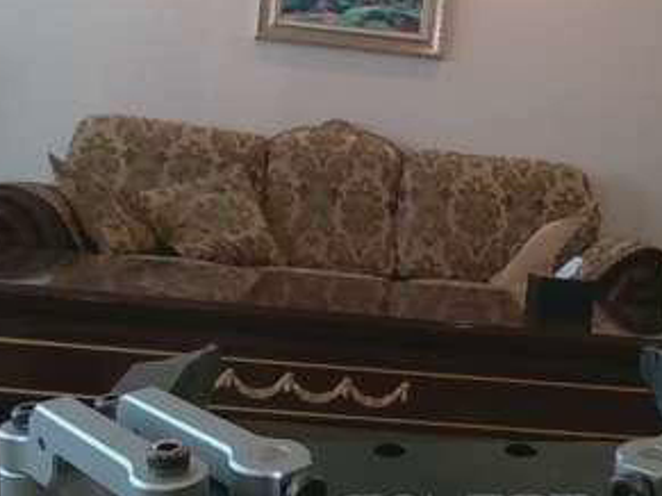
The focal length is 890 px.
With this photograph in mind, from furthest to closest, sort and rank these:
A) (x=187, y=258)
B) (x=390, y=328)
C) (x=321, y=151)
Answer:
(x=321, y=151)
(x=187, y=258)
(x=390, y=328)

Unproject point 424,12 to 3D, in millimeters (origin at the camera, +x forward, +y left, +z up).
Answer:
(3722, -400, 1008)

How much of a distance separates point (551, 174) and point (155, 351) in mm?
2194

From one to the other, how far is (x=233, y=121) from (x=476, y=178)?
41.39 inches

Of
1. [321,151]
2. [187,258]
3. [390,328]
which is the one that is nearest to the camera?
[390,328]

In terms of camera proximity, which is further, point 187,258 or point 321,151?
point 321,151

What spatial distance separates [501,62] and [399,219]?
34.22 inches

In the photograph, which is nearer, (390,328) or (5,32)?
(390,328)

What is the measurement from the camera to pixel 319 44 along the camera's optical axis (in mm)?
3730

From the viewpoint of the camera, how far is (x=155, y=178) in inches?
134.54

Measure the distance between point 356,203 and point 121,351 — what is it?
1865mm

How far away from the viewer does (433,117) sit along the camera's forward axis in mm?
3751

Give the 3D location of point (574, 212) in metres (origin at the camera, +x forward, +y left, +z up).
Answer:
(3.430, -0.951, 0.139)

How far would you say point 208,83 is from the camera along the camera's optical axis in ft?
12.249

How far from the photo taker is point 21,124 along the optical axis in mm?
3724

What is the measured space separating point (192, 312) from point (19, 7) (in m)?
2.538

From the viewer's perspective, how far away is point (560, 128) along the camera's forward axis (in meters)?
3.757

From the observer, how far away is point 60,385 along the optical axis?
5.578 ft

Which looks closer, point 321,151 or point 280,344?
point 280,344

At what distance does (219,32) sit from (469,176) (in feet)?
3.998

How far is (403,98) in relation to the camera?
374.7cm

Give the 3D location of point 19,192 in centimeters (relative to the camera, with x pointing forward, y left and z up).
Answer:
(285.8, 97.4, 18.1)

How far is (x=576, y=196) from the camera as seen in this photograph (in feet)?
11.341
